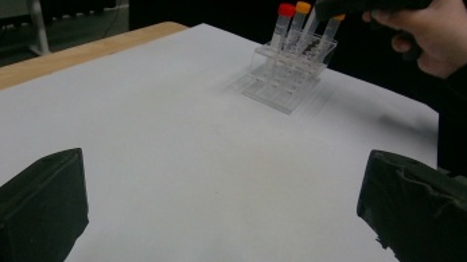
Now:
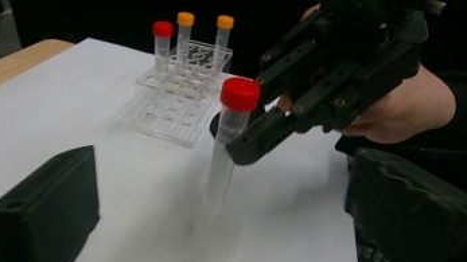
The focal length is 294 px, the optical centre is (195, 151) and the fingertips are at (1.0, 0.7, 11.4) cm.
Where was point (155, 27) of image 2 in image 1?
[281, 7]
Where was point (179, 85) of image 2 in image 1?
[291, 58]
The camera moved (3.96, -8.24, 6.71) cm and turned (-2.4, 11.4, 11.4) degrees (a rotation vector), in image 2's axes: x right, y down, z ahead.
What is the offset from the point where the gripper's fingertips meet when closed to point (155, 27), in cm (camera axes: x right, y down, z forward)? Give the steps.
Same point in image 1: (281, 7)
Lens distortion: small
Corrected for the turn = (281, 7) rotated by (2.4, -11.4, -11.4) degrees = (191, -13)
Shift in y = -13 - 27 = -40 px
Pixels from centre = -13 - 151 = -164 px
Depth = (focal length × move down - pixels from centre × move ahead) / shift = (294 × (-8.24) - (-164) × 6.71) / (-40) = (-2422.56 - (-1100.44)) / (-40) = -1322.12 / (-40) = 33.1 cm
Right of the camera = (x - centre x) × depth / focal length = (155 - 195) × 33.1 / 294 = -4.5 cm
Down from the camera = (y - centre y) × depth / focal length = (27 - 151) × 33.1 / 294 = -14.0 cm
Offset = (right, down, depth) - fingertips = (-4.5, -14.0, 33.1) - (1.0, 0.7, 11.4) = (-5.5, -14.7, 21.7) cm
Is that point where the fingertips would close? no
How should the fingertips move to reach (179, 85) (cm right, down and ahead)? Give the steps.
Same point in image 1: (291, 58)
Lens distortion: small
Corrected for the turn = (291, 58) rotated by (2.4, -11.4, -11.4) degrees = (210, 37)
Shift in y = 37 - 85 = -48 px
Pixels from centre = 37 - 151 = -114 px
Depth = (focal length × move down - pixels from centre × move ahead) / shift = (294 × (-8.24) - (-114) × 6.71) / (-48) = (-2422.56 - (-764.94)) / (-48) = -1657.62 / (-48) = 34.5 cm
Right of the camera = (x - centre x) × depth / focal length = (179 - 195) × 34.5 / 294 = -1.9 cm
Down from the camera = (y - centre y) × depth / focal length = (85 - 151) × 34.5 / 294 = -7.7 cm
Offset = (right, down, depth) - fingertips = (-1.9, -7.7, 34.5) - (1.0, 0.7, 11.4) = (-2.9, -8.4, 23.1) cm
Is that point where the fingertips would close? no
